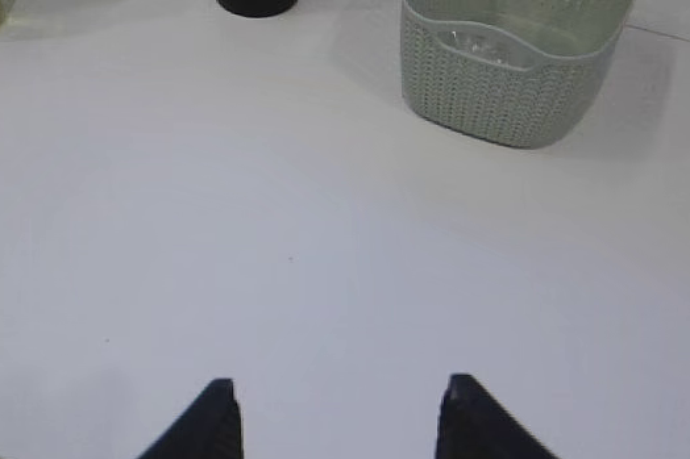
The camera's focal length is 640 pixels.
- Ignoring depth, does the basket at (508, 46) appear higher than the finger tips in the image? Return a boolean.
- True.
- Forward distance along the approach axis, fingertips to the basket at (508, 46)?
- Roughly 0.339 metres ahead of the tips.
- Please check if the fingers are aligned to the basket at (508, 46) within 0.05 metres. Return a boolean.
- False
